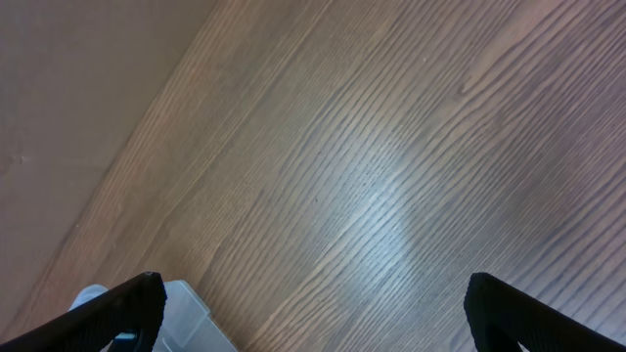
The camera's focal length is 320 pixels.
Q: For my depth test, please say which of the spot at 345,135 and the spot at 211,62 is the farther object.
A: spot at 211,62
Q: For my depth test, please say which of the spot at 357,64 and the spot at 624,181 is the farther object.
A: spot at 357,64
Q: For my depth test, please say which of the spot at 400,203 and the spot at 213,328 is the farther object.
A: spot at 213,328
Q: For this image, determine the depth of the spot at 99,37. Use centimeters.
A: 40.3
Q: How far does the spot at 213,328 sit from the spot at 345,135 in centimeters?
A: 32.2
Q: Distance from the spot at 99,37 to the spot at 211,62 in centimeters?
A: 14.3
